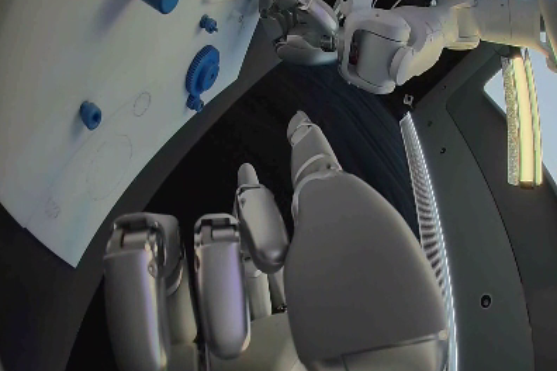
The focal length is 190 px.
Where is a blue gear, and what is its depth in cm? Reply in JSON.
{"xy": [204, 70], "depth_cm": 20.9}
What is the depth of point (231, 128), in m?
0.678
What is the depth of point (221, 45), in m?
0.236
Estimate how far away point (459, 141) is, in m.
1.607
